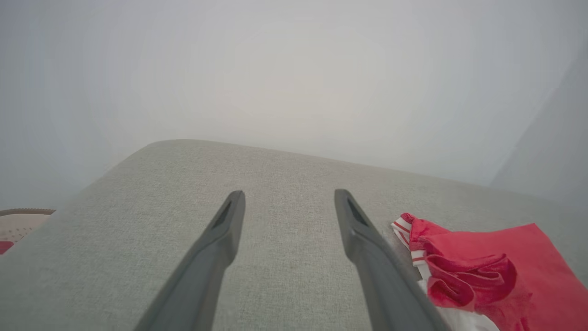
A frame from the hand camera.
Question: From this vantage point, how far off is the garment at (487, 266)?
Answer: Judging by eye, the garment at (487, 266) is 193 mm from the camera.

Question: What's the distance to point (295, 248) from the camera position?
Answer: In camera coordinates, point (295, 248) has a depth of 250 mm.

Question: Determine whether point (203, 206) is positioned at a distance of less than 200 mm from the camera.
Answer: nope

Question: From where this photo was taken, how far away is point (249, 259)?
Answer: The estimated depth of point (249, 259) from the camera is 234 mm.

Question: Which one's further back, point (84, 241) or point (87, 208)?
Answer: Comparing point (84, 241) with point (87, 208), the object at greater depth is point (87, 208).

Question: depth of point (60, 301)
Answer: The camera sees point (60, 301) at a depth of 178 mm.

